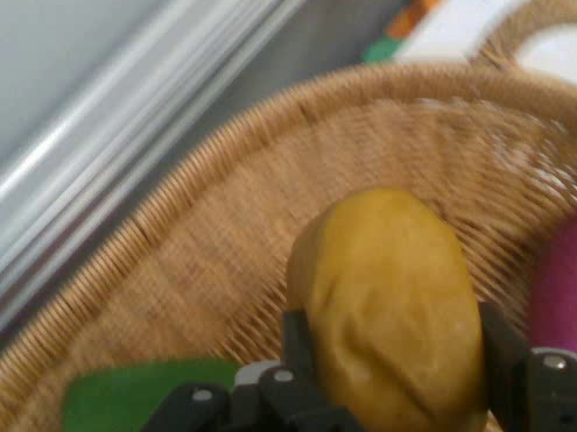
distance camera the point at x=49, y=76
Give it in cm. Tell me briefly.
Answer:
49.6 cm from the camera.
How far is the point at x=479, y=205 from the yellow potato at x=392, y=316? Give it in cm. Tell me briefly.
Answer:
approx 20.5 cm
Is the point at x=271, y=40 in front of the yellow potato at x=392, y=316, as seen from the camera? True or false?
Answer:
False.
